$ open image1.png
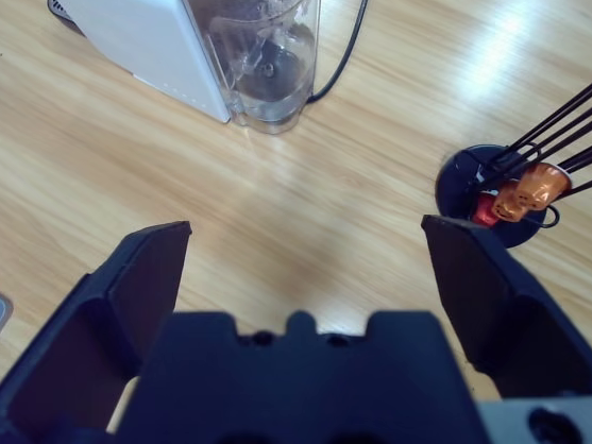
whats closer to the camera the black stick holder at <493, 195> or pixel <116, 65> black stick holder at <493, 195>
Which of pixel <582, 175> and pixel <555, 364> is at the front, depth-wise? pixel <555, 364>
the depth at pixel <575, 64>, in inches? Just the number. 14
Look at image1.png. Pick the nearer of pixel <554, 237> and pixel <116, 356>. pixel <116, 356>
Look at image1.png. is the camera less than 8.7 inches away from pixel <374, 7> no
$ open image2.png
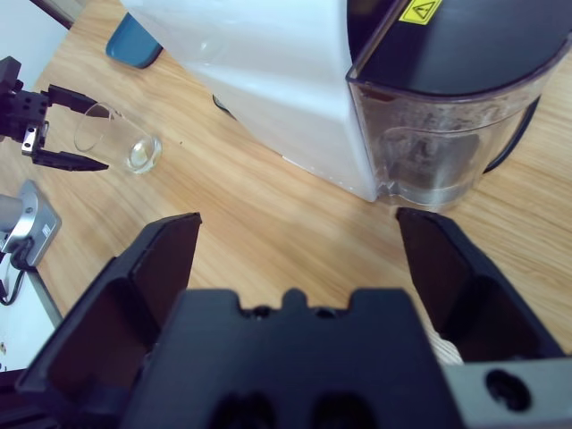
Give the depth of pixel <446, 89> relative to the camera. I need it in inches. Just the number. 4
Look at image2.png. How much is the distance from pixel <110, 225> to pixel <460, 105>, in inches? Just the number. 19
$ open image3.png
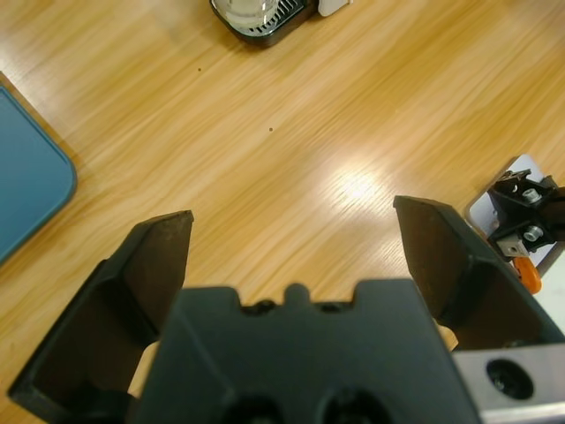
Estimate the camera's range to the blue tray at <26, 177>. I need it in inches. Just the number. 10
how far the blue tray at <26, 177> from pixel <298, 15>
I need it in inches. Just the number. 13
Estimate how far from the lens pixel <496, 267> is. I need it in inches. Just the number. 3
